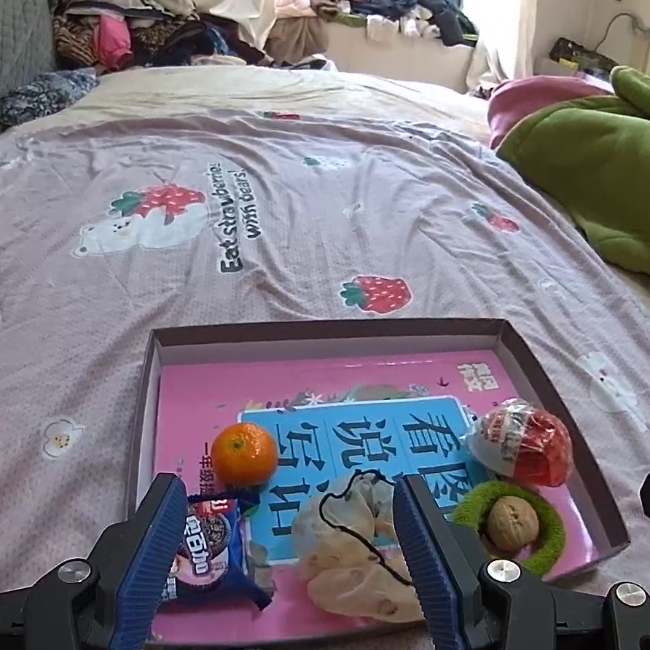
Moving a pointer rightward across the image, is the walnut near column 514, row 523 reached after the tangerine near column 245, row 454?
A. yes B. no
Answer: A. yes
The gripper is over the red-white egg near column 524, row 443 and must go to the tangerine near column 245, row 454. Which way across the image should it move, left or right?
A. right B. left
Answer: B. left
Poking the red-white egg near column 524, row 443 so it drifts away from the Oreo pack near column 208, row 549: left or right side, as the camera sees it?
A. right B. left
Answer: B. left
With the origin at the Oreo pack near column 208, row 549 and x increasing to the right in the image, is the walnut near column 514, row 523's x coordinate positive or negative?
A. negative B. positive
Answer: B. positive
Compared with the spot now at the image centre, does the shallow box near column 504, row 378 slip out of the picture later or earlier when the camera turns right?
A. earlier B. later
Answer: B. later
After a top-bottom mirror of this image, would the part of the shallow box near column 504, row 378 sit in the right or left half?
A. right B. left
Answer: A. right
